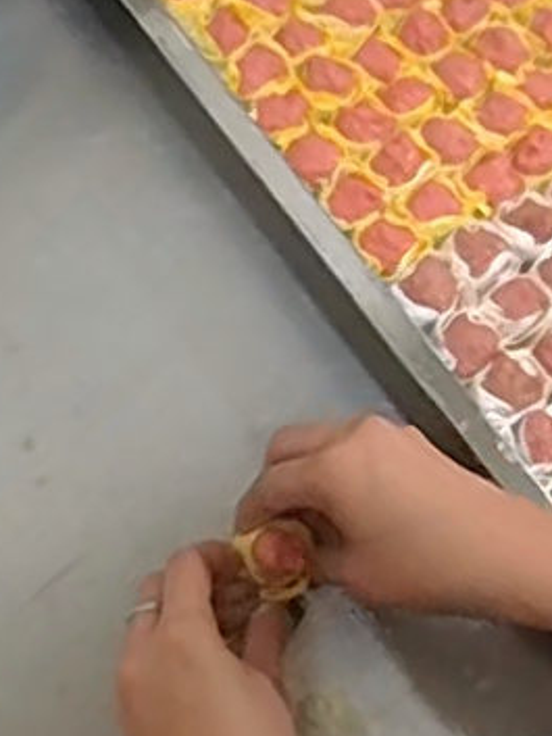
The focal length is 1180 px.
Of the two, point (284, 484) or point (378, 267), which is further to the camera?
point (378, 267)

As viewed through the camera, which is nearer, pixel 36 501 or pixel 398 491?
pixel 398 491

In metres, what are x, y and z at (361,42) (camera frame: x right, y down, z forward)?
(0.042, -0.164, 0.600)

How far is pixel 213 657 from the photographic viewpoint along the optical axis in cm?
43.9

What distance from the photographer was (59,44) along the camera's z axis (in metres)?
0.642

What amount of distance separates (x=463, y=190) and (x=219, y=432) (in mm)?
163

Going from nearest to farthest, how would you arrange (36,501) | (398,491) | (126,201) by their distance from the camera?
(398,491), (36,501), (126,201)

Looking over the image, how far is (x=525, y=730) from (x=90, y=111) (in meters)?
0.370

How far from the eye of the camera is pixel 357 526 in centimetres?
45.3

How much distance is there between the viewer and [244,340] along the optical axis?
566 mm

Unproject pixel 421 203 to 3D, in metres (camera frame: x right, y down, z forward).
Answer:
(0.068, -0.078, 0.567)

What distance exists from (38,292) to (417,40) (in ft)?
0.752

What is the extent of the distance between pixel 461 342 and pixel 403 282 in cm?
3.8

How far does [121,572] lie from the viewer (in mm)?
519

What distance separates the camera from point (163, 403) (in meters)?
0.547

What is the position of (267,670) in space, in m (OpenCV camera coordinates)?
(-0.004, 0.119, 0.471)

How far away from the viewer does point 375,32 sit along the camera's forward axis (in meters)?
0.602

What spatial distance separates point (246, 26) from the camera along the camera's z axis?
59.5 cm

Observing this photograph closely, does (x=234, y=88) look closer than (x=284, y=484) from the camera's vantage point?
No

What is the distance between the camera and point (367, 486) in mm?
453

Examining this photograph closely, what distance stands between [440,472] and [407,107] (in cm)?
21.2

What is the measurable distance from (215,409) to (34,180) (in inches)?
6.24

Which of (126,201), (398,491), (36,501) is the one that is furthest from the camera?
(126,201)
